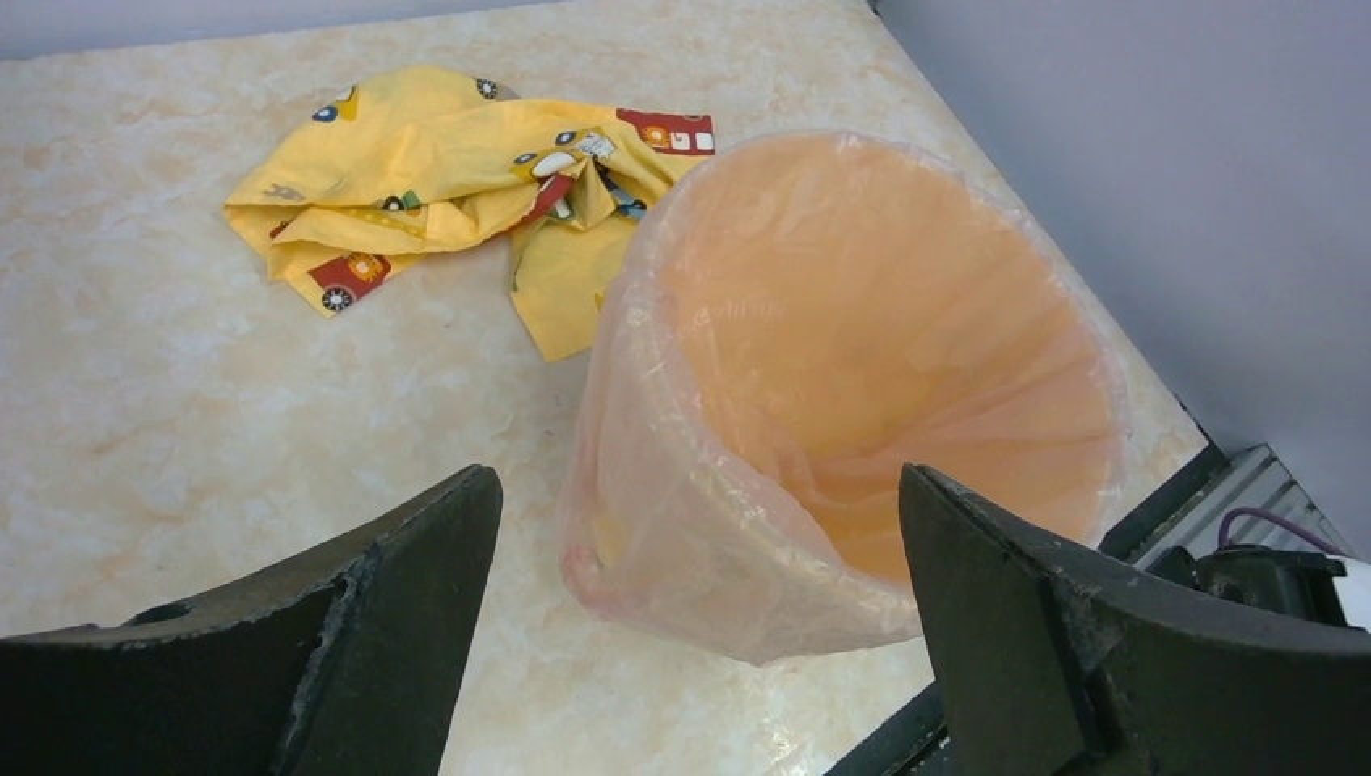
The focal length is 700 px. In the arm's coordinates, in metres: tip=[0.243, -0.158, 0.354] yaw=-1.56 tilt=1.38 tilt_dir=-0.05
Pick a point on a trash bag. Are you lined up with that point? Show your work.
Trash bag: pixel (696, 534)
Going straight down, the gripper lands at: (535, 668)
Gap right in the image ~ 0.035 m
Gap up in the image ~ 0.025 m
Image right, in the arm's axes = (cos(yaw), sin(yaw)) = (cos(-1.56), sin(-1.56)) = (0.011, -1.000)
Image up, in the arm's axes = (-sin(yaw), cos(yaw)) = (1.000, 0.011)
Move = gap right * image right + gap up * image up = 0.035 * (0.011, -1.000) + 0.025 * (1.000, 0.011) = (0.025, -0.035) m
New position = tip + move = (0.243, -0.158) + (0.025, -0.035) = (0.268, -0.193) m
Distance to move = sqrt(0.025**2 + (-0.035)**2) = 0.043 m
Lined up (within 0.02 m)? 0.043 >= 0.02, so no
